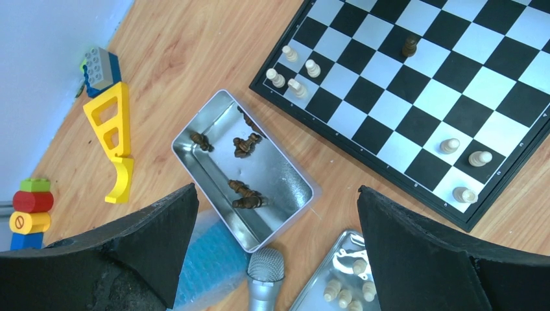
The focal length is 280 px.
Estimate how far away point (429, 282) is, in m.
0.079
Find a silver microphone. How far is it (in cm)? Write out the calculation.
Pixel: (266, 265)
Edge pixels: (248, 279), (283, 279)
Span in the image = 283 - 248 = 35 px
Physical span ≈ 4.3 cm
Distance = focal length * physical span / span in the image = 280 * 4.3 / 35 = 34.4 cm
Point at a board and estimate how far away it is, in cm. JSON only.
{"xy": [388, 103], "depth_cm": 32.7}
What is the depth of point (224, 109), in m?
0.414
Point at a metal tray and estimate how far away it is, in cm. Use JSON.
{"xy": [268, 171], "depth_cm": 39.1}
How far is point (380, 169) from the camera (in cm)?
32.5
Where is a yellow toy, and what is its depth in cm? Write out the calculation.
Pixel: (117, 197)
Edge pixels: (116, 203), (122, 158)
Span in the image = sqrt((122 - 116)^2 + (203 - 158)^2) = 45 px
Physical span ≈ 7.4 cm
Distance = focal length * physical span / span in the image = 280 * 7.4 / 45 = 46.0 cm
